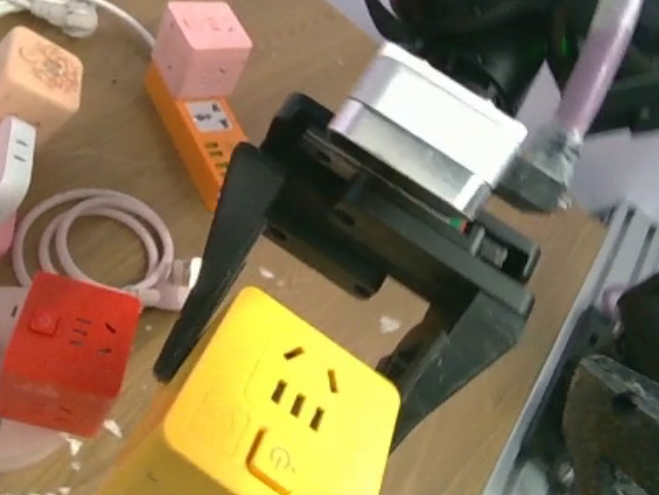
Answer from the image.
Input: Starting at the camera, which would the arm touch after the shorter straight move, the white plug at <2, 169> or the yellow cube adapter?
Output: the yellow cube adapter
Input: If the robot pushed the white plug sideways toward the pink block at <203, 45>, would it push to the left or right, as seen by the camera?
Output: right
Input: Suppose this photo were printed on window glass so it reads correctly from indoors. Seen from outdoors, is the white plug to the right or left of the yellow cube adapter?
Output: right
